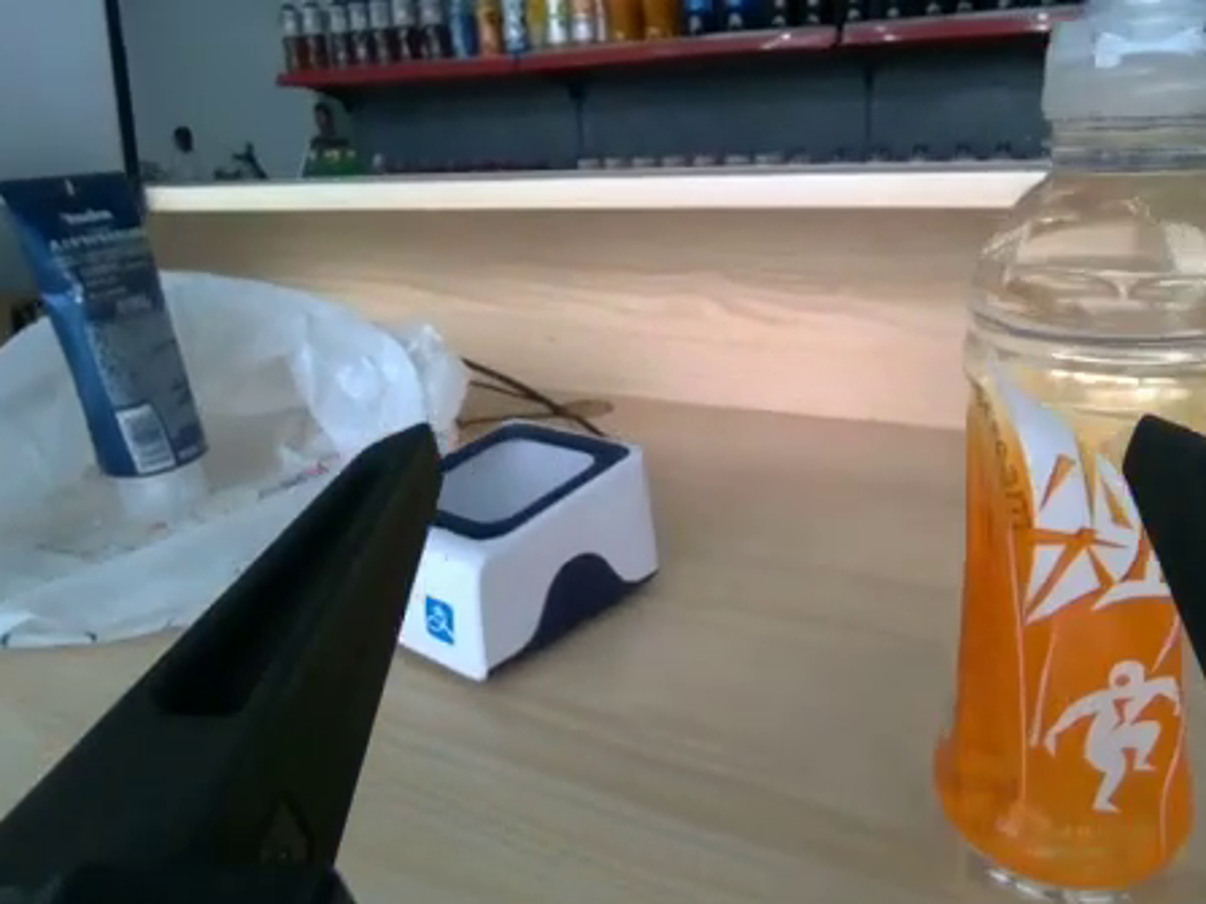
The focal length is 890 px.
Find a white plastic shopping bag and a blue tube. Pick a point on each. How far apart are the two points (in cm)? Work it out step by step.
White plastic shopping bag: pixel (25, 516), depth ~ 51.5 cm
Blue tube: pixel (103, 325), depth ~ 50.0 cm
Difference across the image ~ 12.3 cm
Depth difference = 51.5 - 50.0 = 1.5 cm
Total distance = sqrt(difference across the image**2 + depth difference**2) = sqrt(12.3**2 + 1.5**2) = 12.4 cm
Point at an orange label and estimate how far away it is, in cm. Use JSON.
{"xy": [1112, 516], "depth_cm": 19.5}
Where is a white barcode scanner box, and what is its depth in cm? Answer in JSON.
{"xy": [527, 541], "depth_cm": 35.8}
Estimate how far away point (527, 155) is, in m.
2.128
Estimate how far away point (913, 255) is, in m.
0.574
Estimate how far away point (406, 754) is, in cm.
32.8
